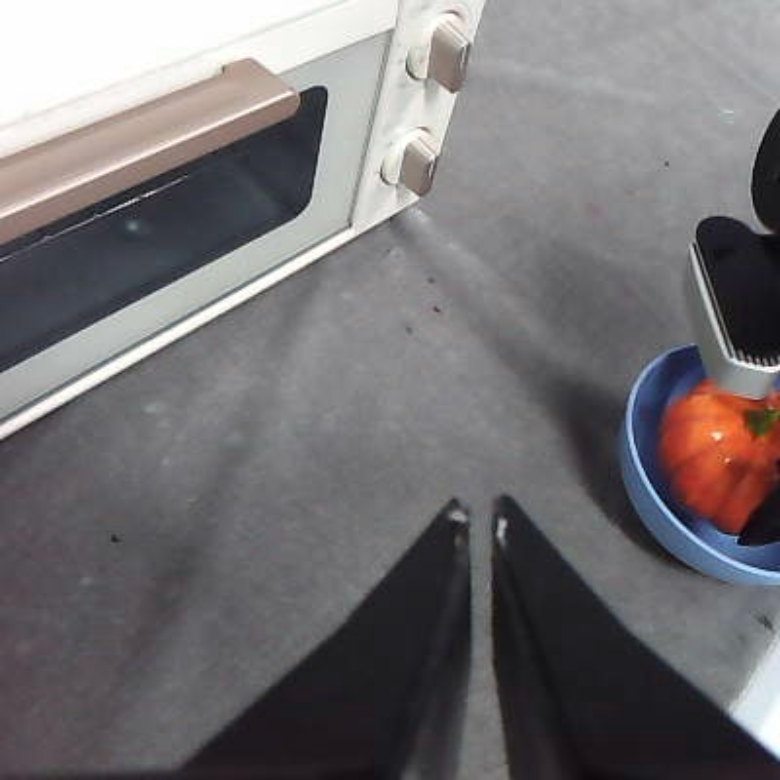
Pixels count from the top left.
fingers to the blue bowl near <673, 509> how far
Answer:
Approximately 36.6 cm.
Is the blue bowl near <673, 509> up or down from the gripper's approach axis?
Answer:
Down.
